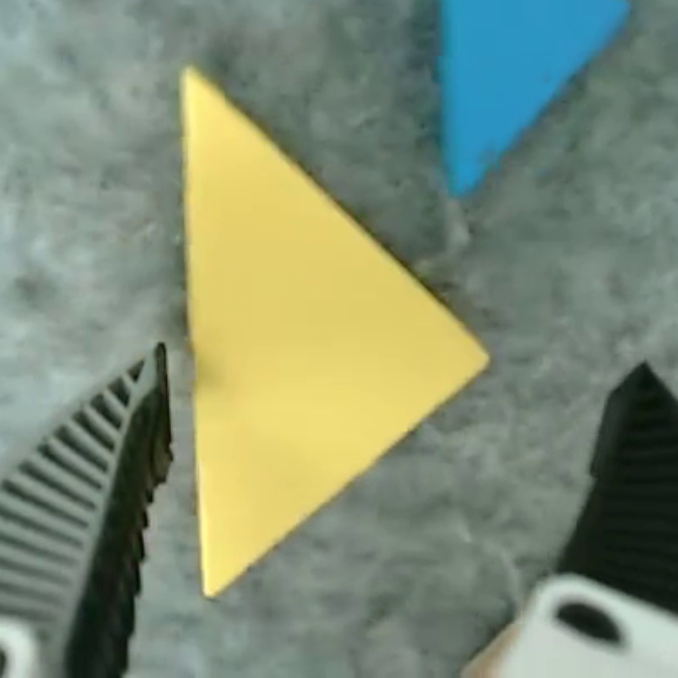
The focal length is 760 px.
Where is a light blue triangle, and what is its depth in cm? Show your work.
Location: (506, 9)
Edges: (442, 31), (620, 25)
Apparent size = sqrt((620 - 442)^2 + (31 - 25)^2) = 178 px
True size ≈ 2.7 cm
Distance from the camera = focal length * true size / apparent size = 760 * 2.7 / 178 = 11.5 cm
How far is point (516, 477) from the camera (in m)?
0.149
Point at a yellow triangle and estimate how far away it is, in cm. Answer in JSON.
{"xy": [295, 342], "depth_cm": 13.1}
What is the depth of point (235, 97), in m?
0.118
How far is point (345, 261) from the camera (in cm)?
12.6
